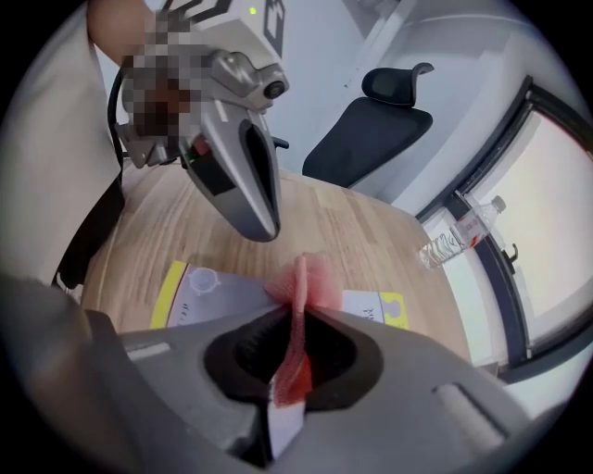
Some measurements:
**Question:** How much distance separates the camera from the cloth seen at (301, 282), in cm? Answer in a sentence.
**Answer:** The range from the camera to the cloth seen at (301, 282) is 11.1 cm.

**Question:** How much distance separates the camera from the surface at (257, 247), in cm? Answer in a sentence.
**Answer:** The range from the camera to the surface at (257, 247) is 15.1 cm.

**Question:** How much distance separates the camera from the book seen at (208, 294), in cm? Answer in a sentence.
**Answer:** The range from the camera to the book seen at (208, 294) is 9.5 cm.

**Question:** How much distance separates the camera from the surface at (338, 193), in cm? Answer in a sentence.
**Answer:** The range from the camera to the surface at (338, 193) is 29.5 cm.

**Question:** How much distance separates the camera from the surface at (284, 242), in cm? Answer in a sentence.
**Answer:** The range from the camera to the surface at (284, 242) is 16.9 cm.

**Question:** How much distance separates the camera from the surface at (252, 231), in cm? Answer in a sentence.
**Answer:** The range from the camera to the surface at (252, 231) is 10.0 cm.

